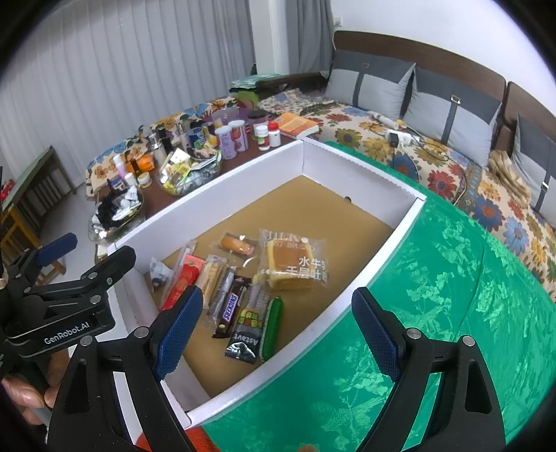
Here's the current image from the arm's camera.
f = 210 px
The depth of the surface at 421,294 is 293 millimeters.
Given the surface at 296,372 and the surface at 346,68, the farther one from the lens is the surface at 346,68.
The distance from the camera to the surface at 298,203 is 460 millimeters.
